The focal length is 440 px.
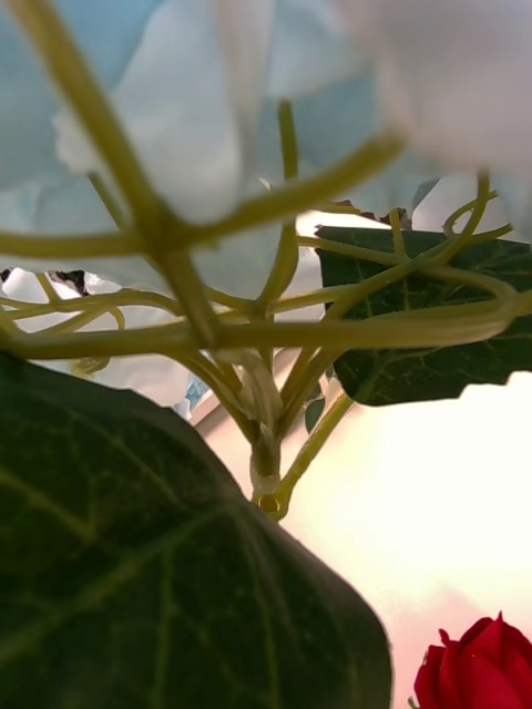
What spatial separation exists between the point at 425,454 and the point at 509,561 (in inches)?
4.29

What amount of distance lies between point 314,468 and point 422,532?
0.443ft

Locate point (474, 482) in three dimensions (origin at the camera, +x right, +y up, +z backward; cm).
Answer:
(17.9, -10.6, -36.1)

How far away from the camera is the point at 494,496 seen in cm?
34.5

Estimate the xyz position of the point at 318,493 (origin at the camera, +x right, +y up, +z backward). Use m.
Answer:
(0.060, -0.141, -0.446)

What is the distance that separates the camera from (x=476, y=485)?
0.36m

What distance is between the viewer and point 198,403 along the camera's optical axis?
594 millimetres

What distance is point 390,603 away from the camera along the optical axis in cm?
34.4

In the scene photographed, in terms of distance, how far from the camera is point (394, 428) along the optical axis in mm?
438

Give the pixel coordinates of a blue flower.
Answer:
(165, 121)

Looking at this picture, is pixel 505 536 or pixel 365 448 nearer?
pixel 505 536

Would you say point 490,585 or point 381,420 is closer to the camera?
point 490,585

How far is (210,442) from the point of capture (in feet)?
1.97

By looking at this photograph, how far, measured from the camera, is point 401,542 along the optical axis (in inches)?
14.48

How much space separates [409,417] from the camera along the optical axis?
1.426 ft

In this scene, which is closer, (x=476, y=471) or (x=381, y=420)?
(x=476, y=471)

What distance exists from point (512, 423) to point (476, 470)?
5.1cm

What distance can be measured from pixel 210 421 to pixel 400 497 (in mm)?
310
